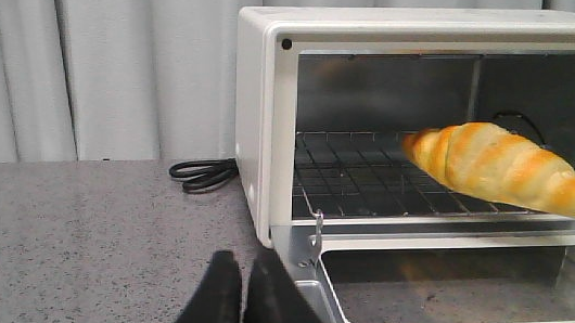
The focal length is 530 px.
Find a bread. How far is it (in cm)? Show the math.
Location: (482, 162)
Endpoints: (491, 201), (510, 133)
Size in the image = √((510 - 491)² + (201 - 133)²) = 71 px
Real size ≈ 5.4 cm
Distance = focal length × real size / size in the image = 530 × 5.4 / 71 = 40.3 cm
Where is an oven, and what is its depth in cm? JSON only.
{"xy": [456, 294], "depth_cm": 41.5}
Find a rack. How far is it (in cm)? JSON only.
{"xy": [349, 175], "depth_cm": 56.4}
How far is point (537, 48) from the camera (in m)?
0.408
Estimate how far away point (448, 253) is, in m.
0.474
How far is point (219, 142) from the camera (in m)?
0.723
